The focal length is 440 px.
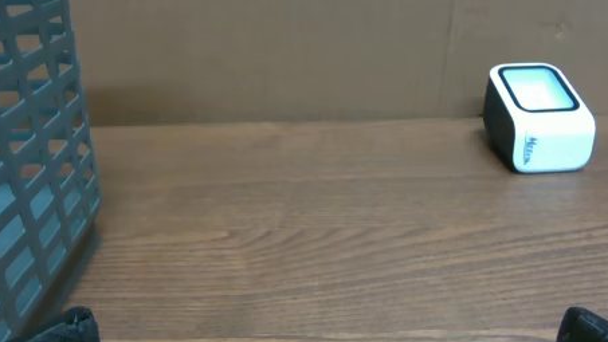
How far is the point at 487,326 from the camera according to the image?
297 millimetres

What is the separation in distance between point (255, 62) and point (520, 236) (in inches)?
15.61

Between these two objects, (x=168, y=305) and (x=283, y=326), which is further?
(x=168, y=305)

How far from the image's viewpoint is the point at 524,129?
44.9 centimetres

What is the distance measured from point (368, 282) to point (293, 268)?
62 mm

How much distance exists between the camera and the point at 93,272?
36.4 centimetres

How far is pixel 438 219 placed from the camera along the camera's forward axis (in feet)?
1.337

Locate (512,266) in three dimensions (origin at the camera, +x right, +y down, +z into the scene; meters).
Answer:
(0.170, 0.078, 0.348)

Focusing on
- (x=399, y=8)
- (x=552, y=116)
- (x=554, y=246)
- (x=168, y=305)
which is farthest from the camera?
(x=399, y=8)

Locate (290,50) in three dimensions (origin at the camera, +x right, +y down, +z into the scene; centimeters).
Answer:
(-1.7, -16.2, 58.9)

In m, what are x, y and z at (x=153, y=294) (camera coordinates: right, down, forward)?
(-0.117, 0.096, 0.340)

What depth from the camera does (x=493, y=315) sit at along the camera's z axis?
0.305 m

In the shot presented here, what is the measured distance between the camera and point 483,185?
0.456 metres

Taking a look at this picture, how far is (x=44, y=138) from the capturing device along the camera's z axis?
0.285 m

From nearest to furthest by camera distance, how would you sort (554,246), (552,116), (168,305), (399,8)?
(168,305) → (554,246) → (552,116) → (399,8)

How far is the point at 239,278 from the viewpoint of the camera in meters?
0.351

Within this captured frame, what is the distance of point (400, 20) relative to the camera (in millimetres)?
563

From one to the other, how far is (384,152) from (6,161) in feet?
1.273

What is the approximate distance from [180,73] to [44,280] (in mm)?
383

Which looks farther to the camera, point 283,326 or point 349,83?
point 349,83

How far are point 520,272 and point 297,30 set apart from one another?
39.9 cm

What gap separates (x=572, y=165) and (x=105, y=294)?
477 millimetres

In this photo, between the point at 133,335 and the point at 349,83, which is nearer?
the point at 133,335
